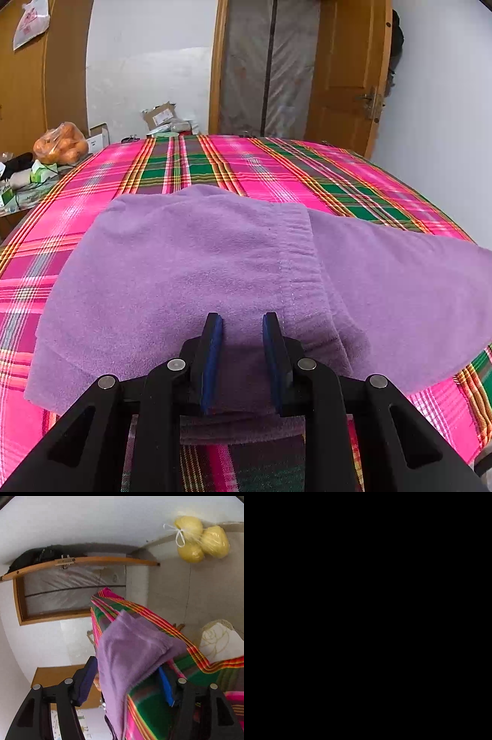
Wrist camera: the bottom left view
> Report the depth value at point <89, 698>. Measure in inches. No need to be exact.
Approximately 65in.
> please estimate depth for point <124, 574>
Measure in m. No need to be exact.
Around 2.05m.
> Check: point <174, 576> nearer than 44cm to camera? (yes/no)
no
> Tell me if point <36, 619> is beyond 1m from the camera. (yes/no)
yes
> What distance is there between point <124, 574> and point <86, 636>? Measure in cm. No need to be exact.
They're about 132cm apart.
